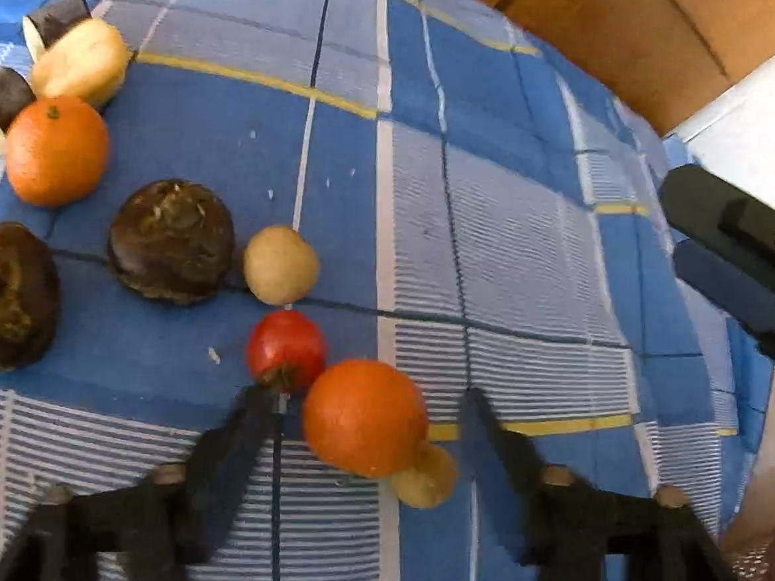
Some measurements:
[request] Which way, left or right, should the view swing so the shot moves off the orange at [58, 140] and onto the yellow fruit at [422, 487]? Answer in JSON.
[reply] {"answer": "right"}
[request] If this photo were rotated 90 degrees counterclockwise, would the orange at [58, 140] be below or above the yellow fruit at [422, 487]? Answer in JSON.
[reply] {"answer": "below"}
